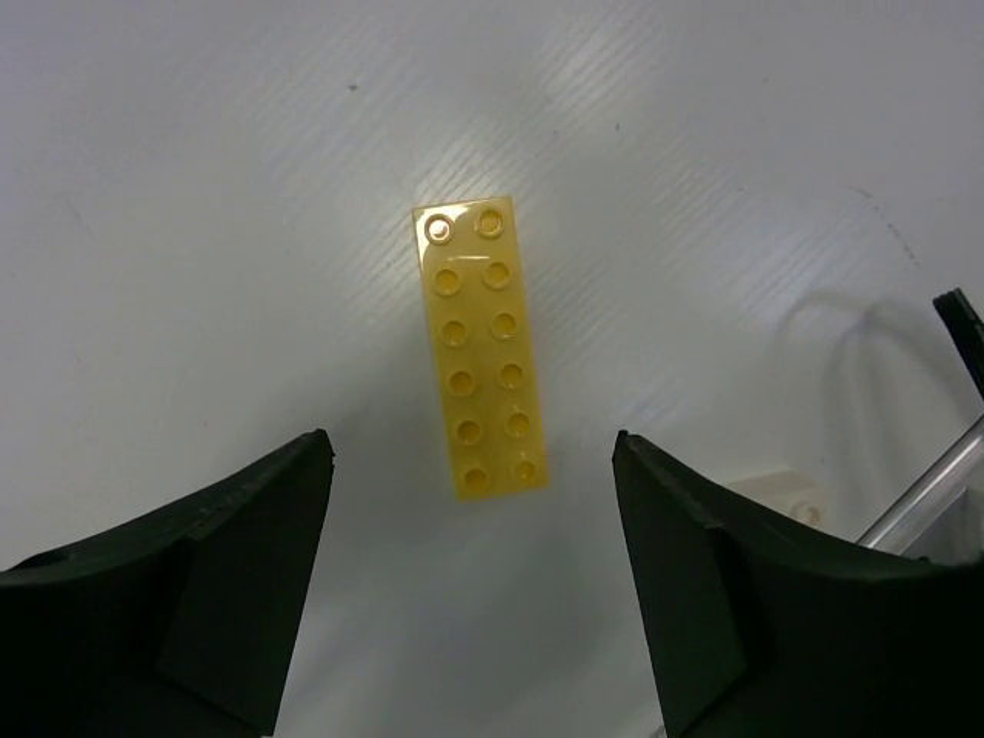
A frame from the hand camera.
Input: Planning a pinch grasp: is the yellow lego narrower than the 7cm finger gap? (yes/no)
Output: yes
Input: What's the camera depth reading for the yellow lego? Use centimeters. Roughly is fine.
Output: 20
